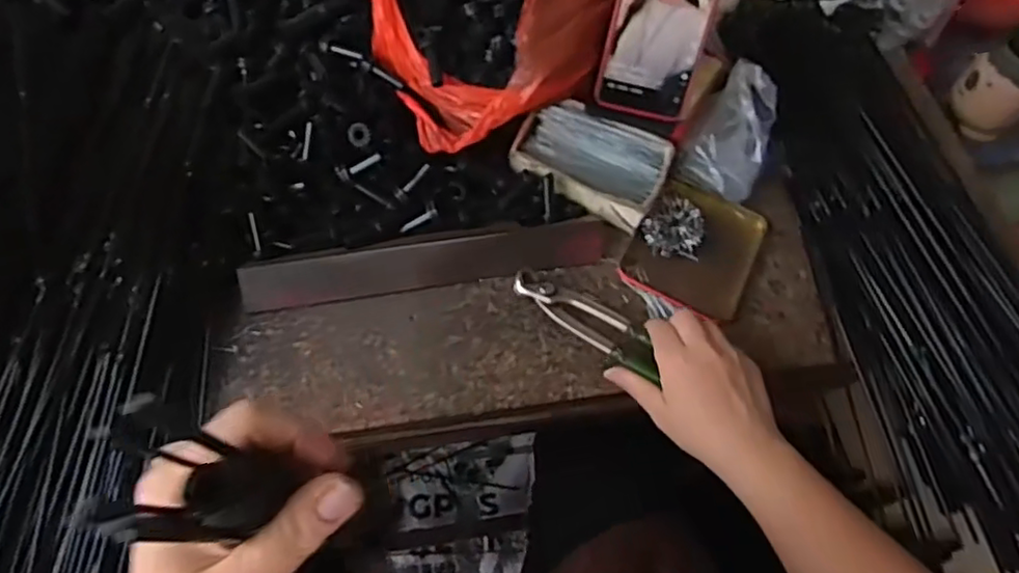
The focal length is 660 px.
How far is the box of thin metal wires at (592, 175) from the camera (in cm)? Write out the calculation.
Endpoints: (525, 119), (658, 192)
Actual span ≈ 13.1 cm
Apparent span = √((658 - 525)² + (192 - 119)²) = 152 px
Distance = focal length · actual span / apparent span = 660 · 13.1 / 152 = 56.9 cm
